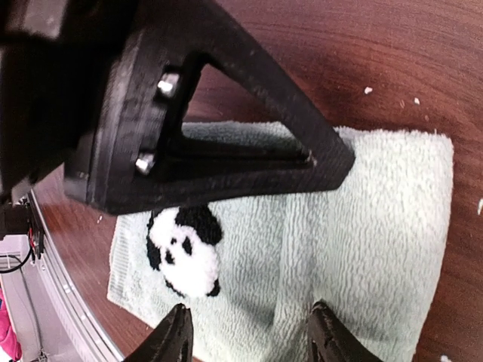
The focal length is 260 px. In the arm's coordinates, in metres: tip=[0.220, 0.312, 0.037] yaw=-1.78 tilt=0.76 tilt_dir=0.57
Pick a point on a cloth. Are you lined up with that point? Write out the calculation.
Cloth: pixel (358, 246)
Going straight down, the gripper lands at: (263, 307)
Error right in the image ≈ 0.040 m
Error up in the image ≈ 0.030 m
Image right, in the arm's axes = (cos(yaw), sin(yaw)) = (cos(-1.78), sin(-1.78)) = (-0.208, -0.978)
Image up, in the arm's axes = (-sin(yaw), cos(yaw)) = (0.978, -0.208)
Move = error right · image right + error up · image up = 0.040 · (-0.208, -0.978) + 0.030 · (0.978, -0.208) = (0.021, -0.045) m
New position = tip + move = (0.220, 0.312) + (0.021, -0.045) = (0.241, 0.267) m
Length of the move = √(0.021² + (-0.045)²) = 0.050 m
Lined up (within 0.02 m)? 0.050 ≥ 0.02, so no
